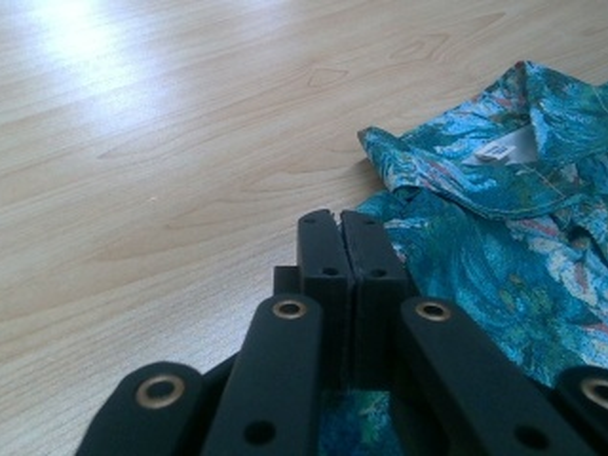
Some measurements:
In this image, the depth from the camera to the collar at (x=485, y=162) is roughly 21.2 cm.
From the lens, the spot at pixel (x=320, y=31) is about 28.4 cm away.
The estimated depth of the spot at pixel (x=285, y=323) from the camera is 6.9 cm.
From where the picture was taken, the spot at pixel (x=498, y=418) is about 5.0 cm away.
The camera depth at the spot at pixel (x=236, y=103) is 22.9 cm.
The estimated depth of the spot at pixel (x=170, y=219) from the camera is 17.8 cm.
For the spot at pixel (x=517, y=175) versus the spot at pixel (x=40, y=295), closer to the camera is the spot at pixel (x=40, y=295).
